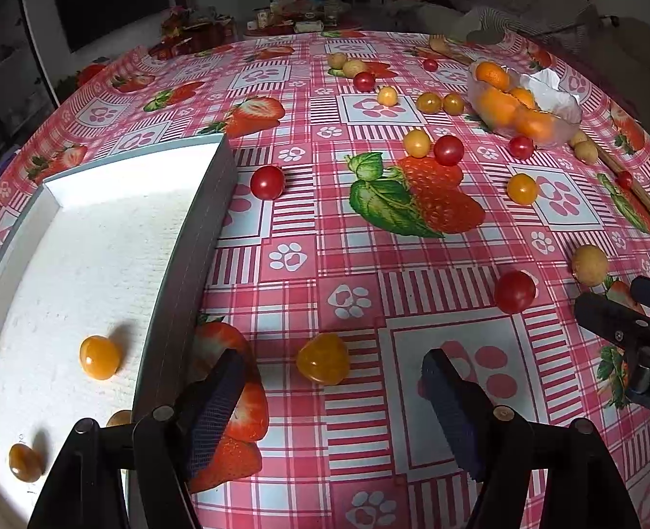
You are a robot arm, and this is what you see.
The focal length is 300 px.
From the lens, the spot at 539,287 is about 13.4 cm away.
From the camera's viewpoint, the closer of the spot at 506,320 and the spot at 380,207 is the spot at 506,320.
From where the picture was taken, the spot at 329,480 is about 9.2 cm away.
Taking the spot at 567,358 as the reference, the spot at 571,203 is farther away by 6.3 cm.
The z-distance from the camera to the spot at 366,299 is 13.7 cm.
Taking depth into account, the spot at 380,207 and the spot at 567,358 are 13.5 cm apart.
